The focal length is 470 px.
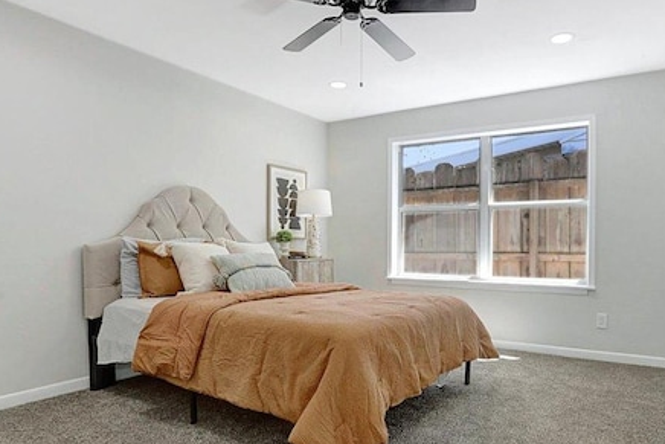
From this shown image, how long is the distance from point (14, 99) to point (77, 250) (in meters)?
1.01

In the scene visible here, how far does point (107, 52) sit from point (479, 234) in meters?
3.55

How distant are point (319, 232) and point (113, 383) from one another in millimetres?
2697

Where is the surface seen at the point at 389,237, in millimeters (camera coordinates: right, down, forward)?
(648, 179, 5162)

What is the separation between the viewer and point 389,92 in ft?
14.8

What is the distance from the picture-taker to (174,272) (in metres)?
3.42

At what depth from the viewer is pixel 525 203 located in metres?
4.42

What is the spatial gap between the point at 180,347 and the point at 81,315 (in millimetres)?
1155

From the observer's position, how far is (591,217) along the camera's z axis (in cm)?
396

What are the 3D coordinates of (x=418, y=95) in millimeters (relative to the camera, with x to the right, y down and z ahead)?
(852, -1224, 4574)

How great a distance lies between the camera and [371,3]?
2.44 meters

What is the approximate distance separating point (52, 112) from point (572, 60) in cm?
376

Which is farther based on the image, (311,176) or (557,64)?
(311,176)

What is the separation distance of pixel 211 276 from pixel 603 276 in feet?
10.7

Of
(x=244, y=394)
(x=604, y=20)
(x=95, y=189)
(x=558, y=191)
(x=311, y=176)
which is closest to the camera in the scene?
(x=244, y=394)

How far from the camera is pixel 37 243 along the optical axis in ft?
10.4

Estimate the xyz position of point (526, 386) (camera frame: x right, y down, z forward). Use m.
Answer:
(1.37, 1.16, 3.12)

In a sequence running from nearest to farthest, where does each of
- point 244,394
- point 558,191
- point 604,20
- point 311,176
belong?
point 244,394 → point 604,20 → point 558,191 → point 311,176

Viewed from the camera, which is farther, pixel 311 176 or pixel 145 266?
pixel 311 176

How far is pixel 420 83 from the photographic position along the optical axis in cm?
422

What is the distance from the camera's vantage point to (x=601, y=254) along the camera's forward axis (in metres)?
3.88

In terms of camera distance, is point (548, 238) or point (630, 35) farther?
point (548, 238)

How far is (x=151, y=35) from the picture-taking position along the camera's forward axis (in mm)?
3467
